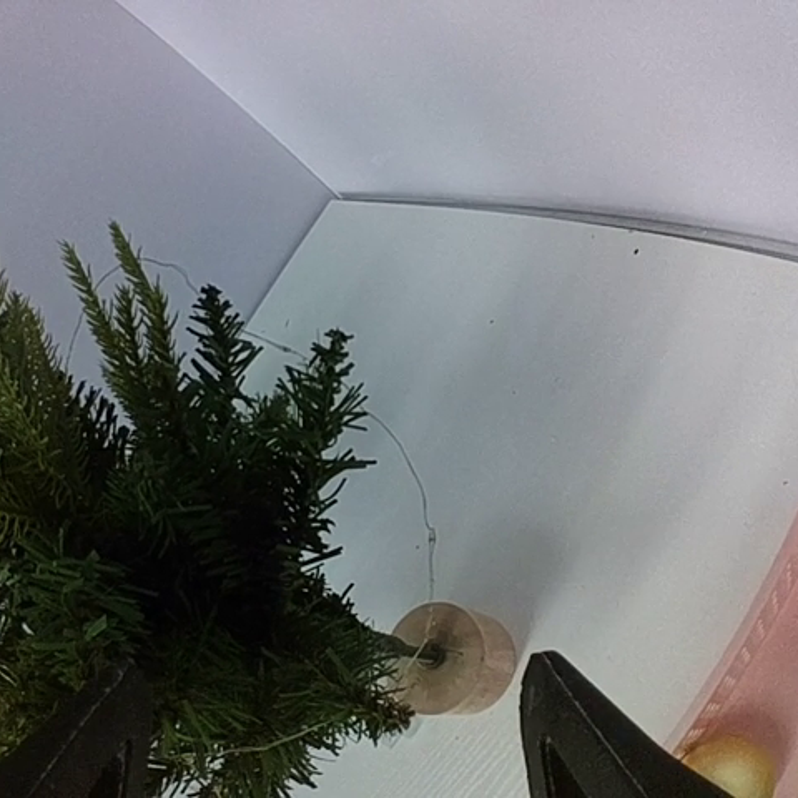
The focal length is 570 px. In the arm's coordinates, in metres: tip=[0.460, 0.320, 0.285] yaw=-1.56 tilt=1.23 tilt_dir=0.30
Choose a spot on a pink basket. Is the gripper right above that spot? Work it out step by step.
Pink basket: at (795, 685)
Spot straight below the gripper: (640, 717)
Error right in the image ≈ 0.095 m
Error up in the image ≈ -0.011 m, ignoring height (the point only appears above the landing spot because of the viewpoint)
Image right, in the arm's axes = (cos(yaw), sin(yaw)) = (cos(-1.56), sin(-1.56)) = (0.011, -1.000)
Image up, in the arm's axes = (-sin(yaw), cos(yaw)) = (1.000, 0.011)
Move = error right × image right + error up × image up = 0.095 × (0.011, -1.000) + (-0.011) × (1.000, 0.011) = (-0.010, -0.095) m
Goal = tip + move = (0.460, 0.320) + (-0.010, -0.095) = (0.450, 0.225) m
Distance to move = √((-0.010)² + (-0.095)²) = 0.096 m
Lined up (within 0.02 m)? 0.096 ≥ 0.02, so no
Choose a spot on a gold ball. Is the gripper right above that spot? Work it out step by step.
Gold ball: at (733, 763)
Spot straight below the gripper: (640, 717)
Error right in the image ≈ 0.053 m
Error up in the image ≈ -0.041 m
Image right, in the arm's axes = (cos(yaw), sin(yaw)) = (cos(-1.56), sin(-1.56)) = (0.011, -1.000)
Image up, in the arm's axes = (-sin(yaw), cos(yaw)) = (1.000, 0.011)
Move = error right × image right + error up × image up = 0.053 × (0.011, -1.000) + (-0.041) × (1.000, 0.011) = (-0.040, -0.053) m
Goal = tip + move = (0.460, 0.320) + (-0.040, -0.053) = (0.420, 0.267) m
Distance to move = √((-0.040)² + (-0.053)²) = 0.066 m
Lined up (within 0.02 m)? 0.066 ≥ 0.02, so no
